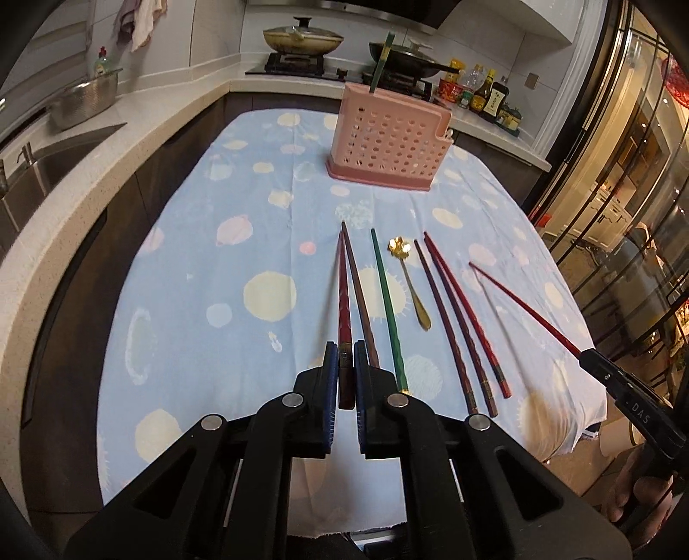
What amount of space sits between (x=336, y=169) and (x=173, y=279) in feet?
0.926

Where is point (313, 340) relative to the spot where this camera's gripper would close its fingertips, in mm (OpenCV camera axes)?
(-27, 17, 92)

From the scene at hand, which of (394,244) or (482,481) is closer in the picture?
(482,481)

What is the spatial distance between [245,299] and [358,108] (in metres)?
0.282

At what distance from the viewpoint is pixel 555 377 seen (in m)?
0.248

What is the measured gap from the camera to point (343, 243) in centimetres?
30.4

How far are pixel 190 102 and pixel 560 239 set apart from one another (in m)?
1.450

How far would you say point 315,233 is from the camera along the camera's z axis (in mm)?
304

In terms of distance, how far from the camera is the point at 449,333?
0.836ft

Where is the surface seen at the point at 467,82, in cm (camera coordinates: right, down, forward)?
(65.2, -105.4, 100.9)

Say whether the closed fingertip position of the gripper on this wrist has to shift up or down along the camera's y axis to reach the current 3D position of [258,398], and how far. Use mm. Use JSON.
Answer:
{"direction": "down", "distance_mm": 56}

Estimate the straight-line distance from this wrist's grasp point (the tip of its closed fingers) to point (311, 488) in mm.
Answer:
119

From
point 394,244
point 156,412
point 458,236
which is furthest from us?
point 458,236

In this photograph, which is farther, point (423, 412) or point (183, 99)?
point (183, 99)

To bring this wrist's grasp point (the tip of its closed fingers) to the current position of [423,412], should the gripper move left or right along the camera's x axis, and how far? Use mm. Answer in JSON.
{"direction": "right", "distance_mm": 22}

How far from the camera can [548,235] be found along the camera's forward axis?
2023 millimetres

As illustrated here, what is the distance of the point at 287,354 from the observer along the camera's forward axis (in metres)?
0.210

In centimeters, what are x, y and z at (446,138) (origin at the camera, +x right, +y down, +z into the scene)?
(16.8, -23.4, 37.1)

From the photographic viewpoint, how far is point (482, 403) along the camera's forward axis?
0.703 ft

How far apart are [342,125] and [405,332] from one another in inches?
11.46

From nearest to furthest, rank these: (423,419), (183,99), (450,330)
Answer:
(423,419) → (450,330) → (183,99)

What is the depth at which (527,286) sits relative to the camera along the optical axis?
34.3cm

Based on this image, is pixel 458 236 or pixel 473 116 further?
pixel 473 116

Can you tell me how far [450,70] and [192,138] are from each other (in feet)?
2.661

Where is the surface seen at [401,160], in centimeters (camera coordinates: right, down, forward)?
(8.8, -18.6, 37.8)

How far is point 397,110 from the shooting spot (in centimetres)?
30.5

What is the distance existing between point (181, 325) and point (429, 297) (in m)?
0.254
